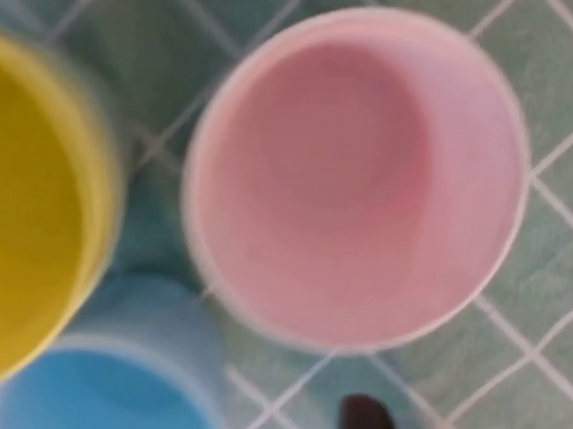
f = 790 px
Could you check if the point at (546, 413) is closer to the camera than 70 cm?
yes
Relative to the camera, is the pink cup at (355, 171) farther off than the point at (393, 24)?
yes
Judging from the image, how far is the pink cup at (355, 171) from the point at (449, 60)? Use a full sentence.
The direct distance between the pink cup at (355, 171) and the point at (449, 60) works out to 5.5 cm.
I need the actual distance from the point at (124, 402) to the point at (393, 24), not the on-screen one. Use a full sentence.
Taking depth into account, the point at (124, 402) and the point at (393, 24) are 15.6 cm apart.
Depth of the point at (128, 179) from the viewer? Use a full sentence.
Along the camera's viewing axis, the point at (128, 179) is 26.9 cm out.
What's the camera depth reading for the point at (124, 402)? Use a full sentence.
The camera sees the point at (124, 402) at a depth of 27.5 cm.
